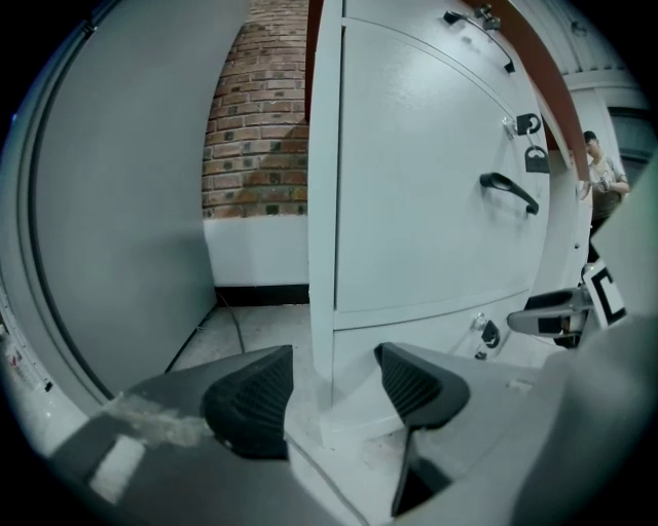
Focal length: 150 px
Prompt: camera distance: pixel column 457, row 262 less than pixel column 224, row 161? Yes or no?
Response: yes

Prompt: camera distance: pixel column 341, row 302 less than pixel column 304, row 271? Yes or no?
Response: yes

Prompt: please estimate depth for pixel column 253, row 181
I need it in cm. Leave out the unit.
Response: 48.8

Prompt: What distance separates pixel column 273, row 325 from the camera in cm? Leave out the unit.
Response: 47.2

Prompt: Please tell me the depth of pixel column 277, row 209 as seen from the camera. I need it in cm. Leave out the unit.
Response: 53.5

